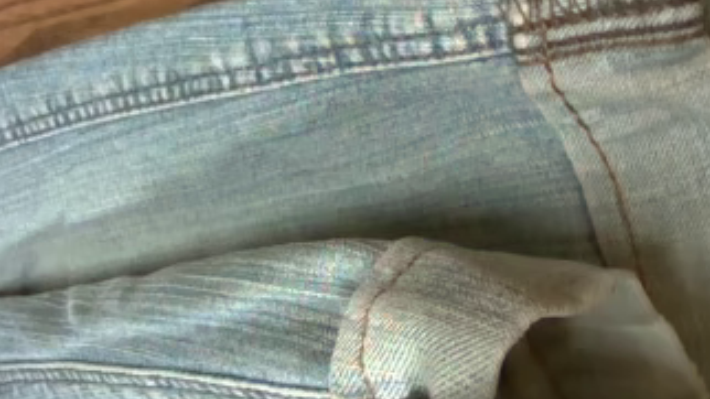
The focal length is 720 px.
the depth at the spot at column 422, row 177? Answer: about 152 mm
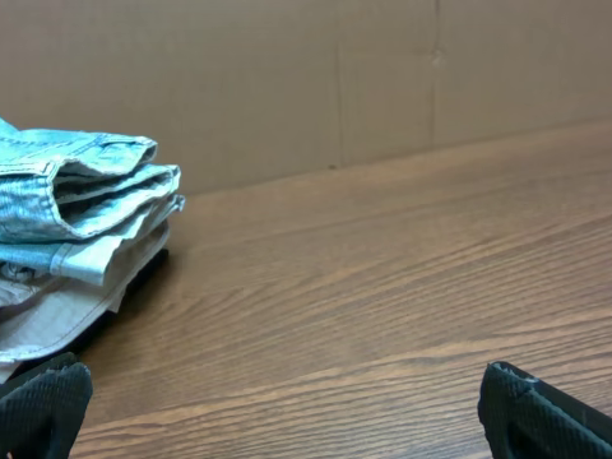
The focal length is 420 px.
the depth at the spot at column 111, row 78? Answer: about 522 mm
